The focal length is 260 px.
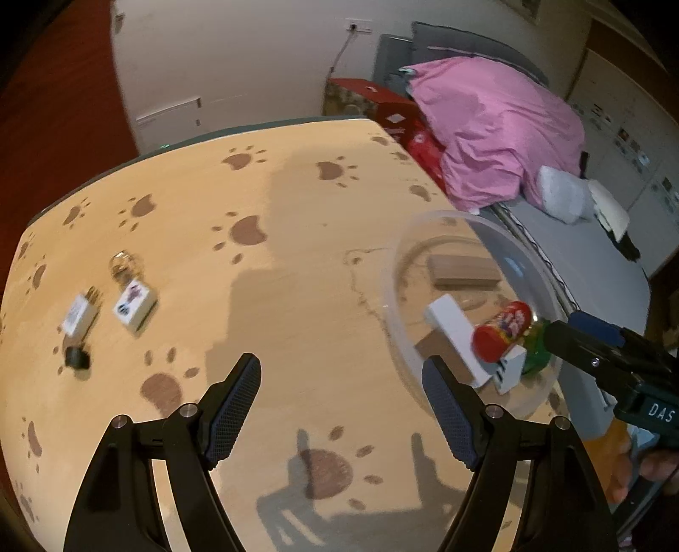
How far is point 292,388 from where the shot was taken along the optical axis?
0.191m

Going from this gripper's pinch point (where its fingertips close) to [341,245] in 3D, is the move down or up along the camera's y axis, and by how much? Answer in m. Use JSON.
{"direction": "up", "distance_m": 0.079}

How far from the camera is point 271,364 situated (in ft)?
0.650

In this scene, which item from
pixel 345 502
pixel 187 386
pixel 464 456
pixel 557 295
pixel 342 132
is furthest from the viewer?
pixel 557 295

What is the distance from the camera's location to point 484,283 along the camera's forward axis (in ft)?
0.849

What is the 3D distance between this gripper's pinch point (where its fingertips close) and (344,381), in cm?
7.9

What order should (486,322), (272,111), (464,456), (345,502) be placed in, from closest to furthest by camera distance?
(464,456)
(345,502)
(486,322)
(272,111)

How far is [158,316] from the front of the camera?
200mm

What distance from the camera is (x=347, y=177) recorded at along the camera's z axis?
32.2cm

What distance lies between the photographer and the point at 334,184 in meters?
0.310

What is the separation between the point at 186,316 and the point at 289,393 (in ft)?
0.373

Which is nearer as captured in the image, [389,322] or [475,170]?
[389,322]

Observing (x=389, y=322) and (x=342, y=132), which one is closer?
(x=389, y=322)

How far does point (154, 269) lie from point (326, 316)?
18.6 cm

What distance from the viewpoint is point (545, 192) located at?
2.859 ft

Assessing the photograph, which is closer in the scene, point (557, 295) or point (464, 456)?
point (464, 456)

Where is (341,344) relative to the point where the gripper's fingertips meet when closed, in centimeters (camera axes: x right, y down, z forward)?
(0.2, 1.1, 8.4)

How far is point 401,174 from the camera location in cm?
34.5

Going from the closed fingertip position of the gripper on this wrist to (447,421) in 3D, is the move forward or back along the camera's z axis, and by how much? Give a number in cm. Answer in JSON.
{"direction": "back", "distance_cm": 4.7}

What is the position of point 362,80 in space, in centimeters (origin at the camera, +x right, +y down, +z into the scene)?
(14.0, -129.3, 123.7)

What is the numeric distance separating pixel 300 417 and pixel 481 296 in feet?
0.724

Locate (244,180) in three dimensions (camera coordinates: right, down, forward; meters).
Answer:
(-0.120, -0.137, 0.296)

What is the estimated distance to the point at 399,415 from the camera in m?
0.191

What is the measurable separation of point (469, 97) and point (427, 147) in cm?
38.6

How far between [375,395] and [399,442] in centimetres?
4.5

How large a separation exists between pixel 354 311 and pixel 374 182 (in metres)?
0.187

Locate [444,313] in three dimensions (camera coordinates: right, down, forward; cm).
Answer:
(9.5, 2.2, 22.3)
